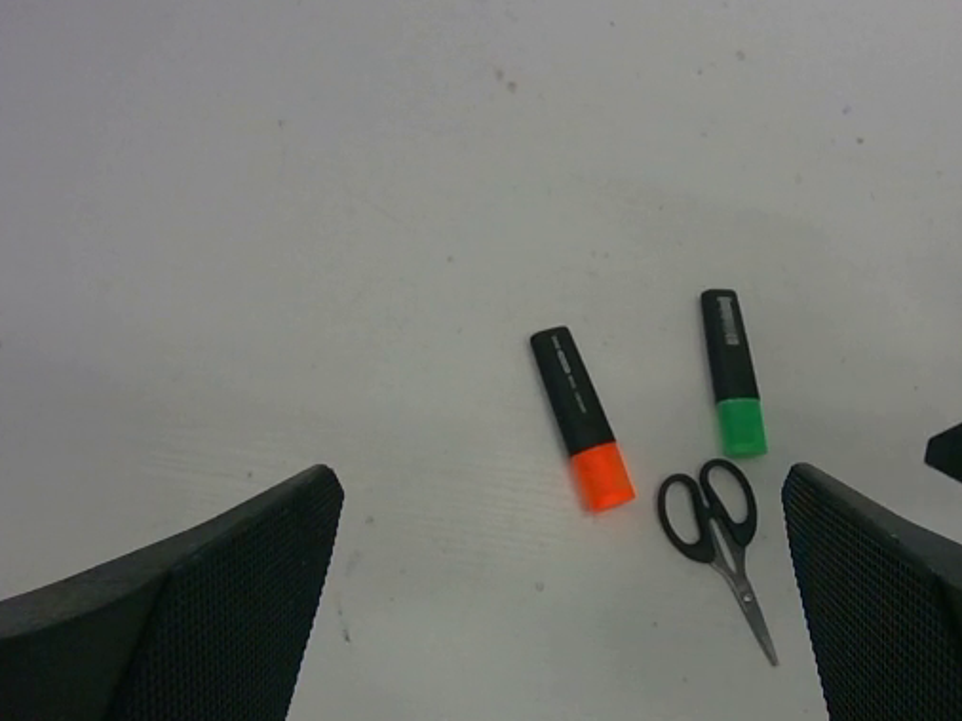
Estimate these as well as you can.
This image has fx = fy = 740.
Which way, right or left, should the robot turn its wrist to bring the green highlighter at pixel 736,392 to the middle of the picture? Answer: Right
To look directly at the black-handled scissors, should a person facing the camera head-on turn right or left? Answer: Left
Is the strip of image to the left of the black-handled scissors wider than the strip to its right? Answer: Yes
